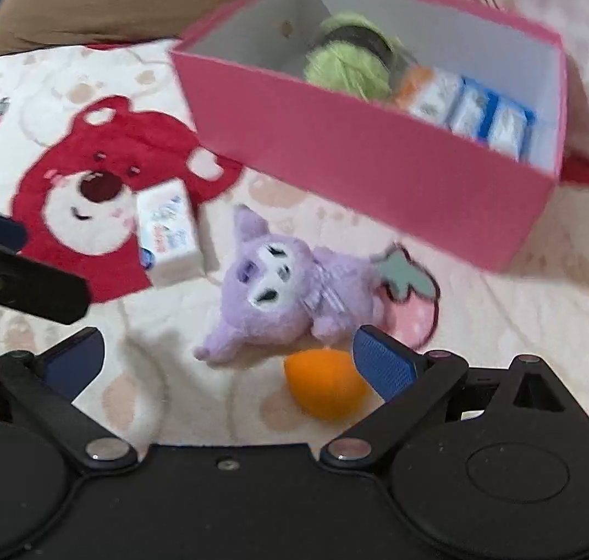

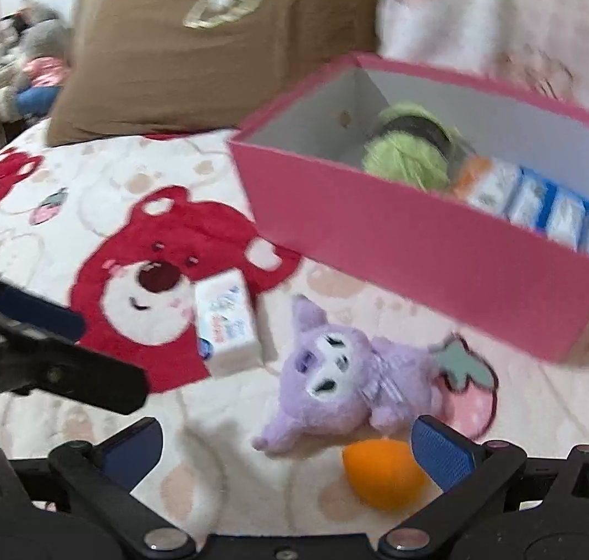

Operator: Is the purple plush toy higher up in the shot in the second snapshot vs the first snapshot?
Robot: No
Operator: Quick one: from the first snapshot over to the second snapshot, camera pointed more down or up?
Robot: Up
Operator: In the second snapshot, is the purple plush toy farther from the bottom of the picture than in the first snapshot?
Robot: No
